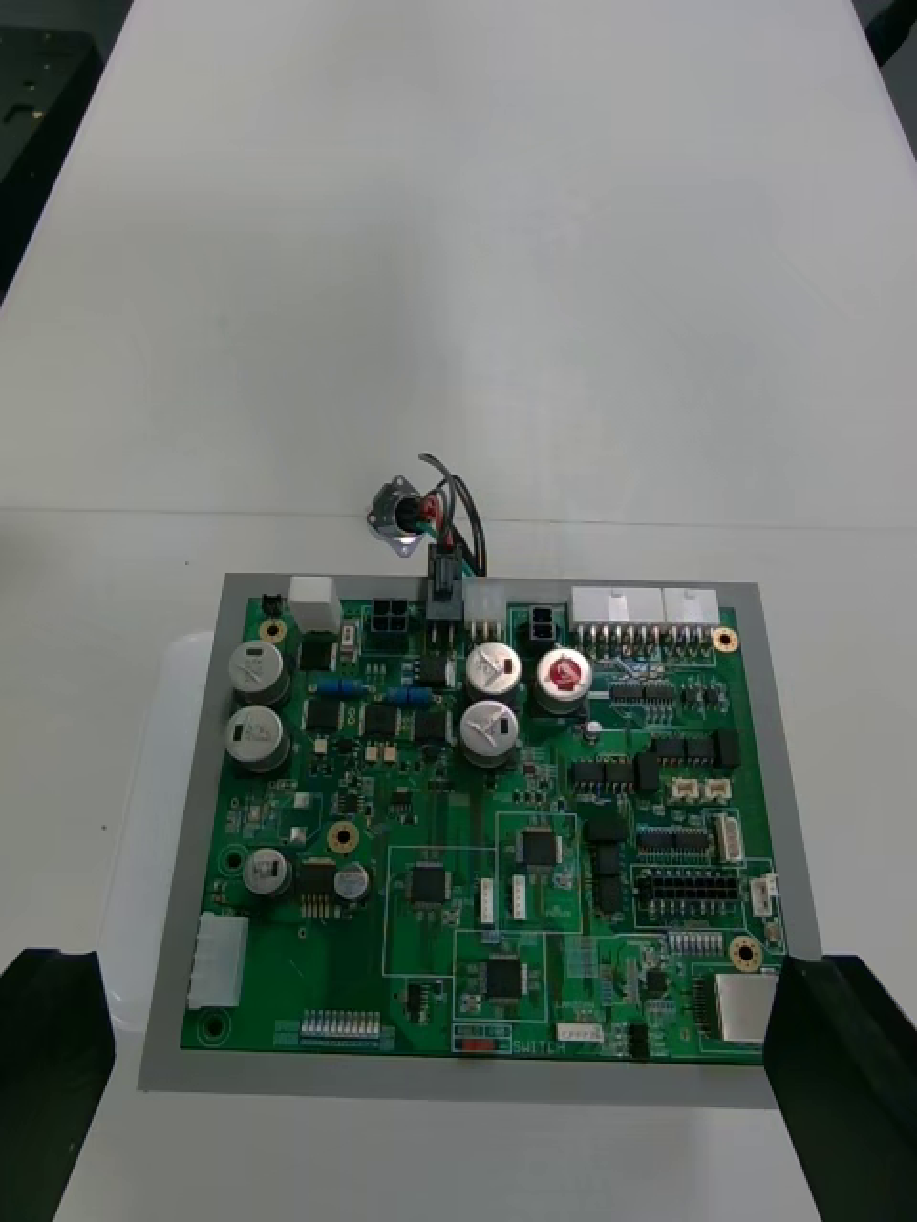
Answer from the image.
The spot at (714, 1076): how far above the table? Its height is 13.4 centimeters.
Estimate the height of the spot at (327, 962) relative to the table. It's 13.5 centimeters up.
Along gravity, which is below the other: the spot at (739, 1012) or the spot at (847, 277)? The spot at (847, 277) is lower.
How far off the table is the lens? It's 37.5 centimeters up.
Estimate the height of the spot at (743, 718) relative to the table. Its height is 13.8 centimeters.
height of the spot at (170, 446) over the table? Its height is 0.0 centimeters.
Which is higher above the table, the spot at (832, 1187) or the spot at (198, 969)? It's the spot at (832, 1187).
